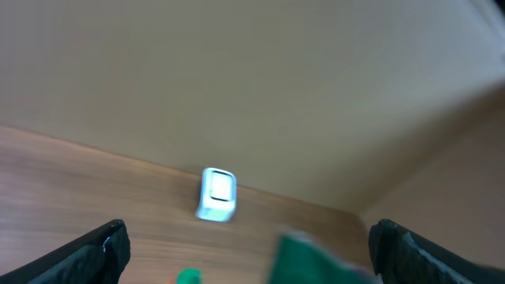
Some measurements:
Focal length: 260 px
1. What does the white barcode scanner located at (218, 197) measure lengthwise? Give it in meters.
0.138 meters
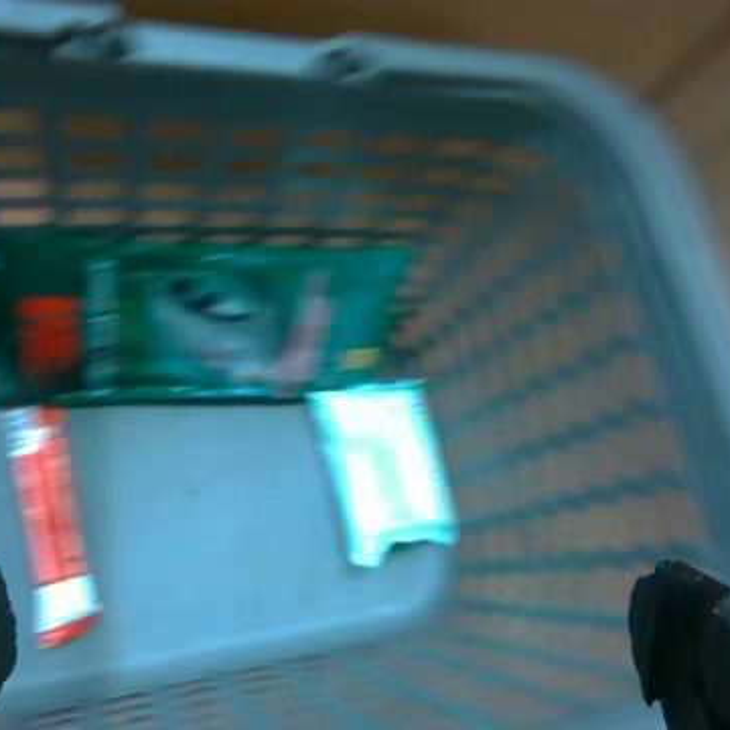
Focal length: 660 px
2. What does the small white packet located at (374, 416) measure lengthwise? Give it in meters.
0.113 meters
